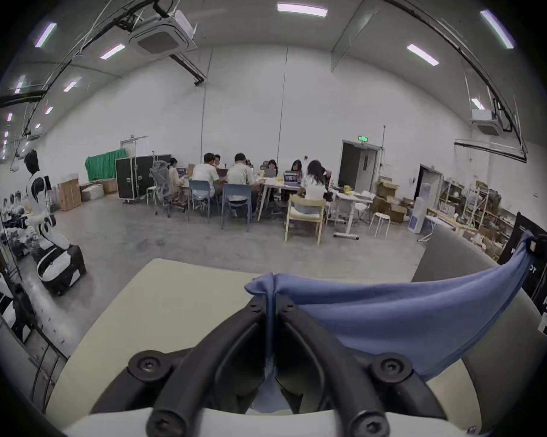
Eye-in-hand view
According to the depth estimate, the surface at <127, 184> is 3.4m from the camera.
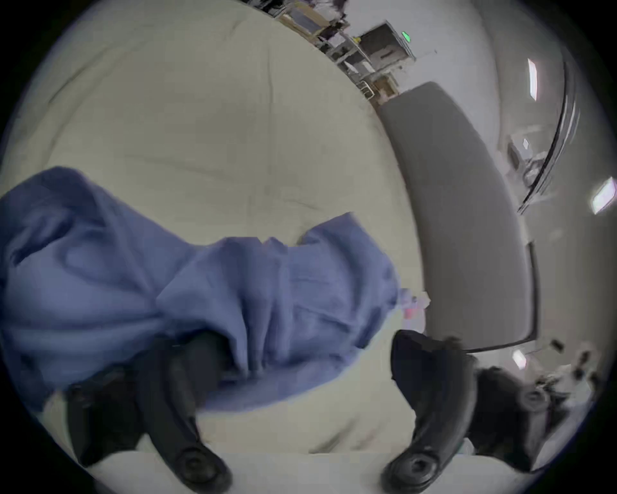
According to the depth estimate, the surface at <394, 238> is 0.5m from the camera.
